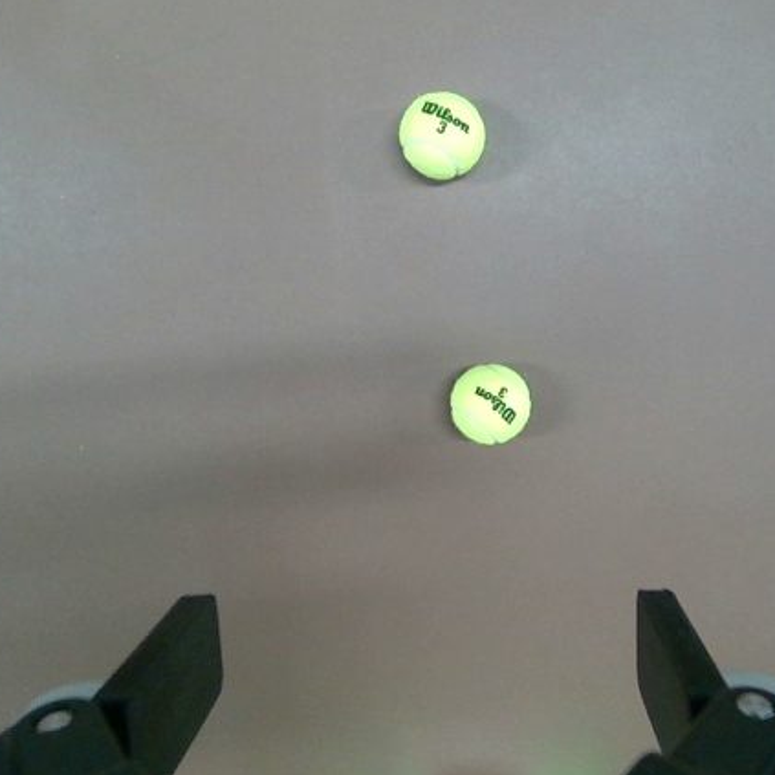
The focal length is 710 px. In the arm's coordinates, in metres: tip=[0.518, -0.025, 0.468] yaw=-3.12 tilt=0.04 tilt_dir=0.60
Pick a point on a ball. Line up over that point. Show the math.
Ball: at (440, 132)
Spot straight below the gripper: (475, 338)
Error right in the image ≈ -0.023 m
Error up in the image ≈ 0.170 m
Image right, in the arm's axes = (cos(yaw), sin(yaw)) = (cos(-3.12), sin(-3.12)) = (-1.000, -0.022)
Image up, in the arm's axes = (-sin(yaw), cos(yaw)) = (0.022, -1.000)
Move = error right × image right + error up × image up = -0.023 × (-1.000, -0.022) + 0.170 × (0.022, -1.000) = (0.027, -0.169) m
Goal = tip + move = (0.518, -0.025) + (0.027, -0.169) = (0.545, -0.194) m
Distance to move = √(0.027² + (-0.169)²) = 0.171 m
Lined up before the move (within 0.02 m)? 0.171 ≥ 0.02, so no
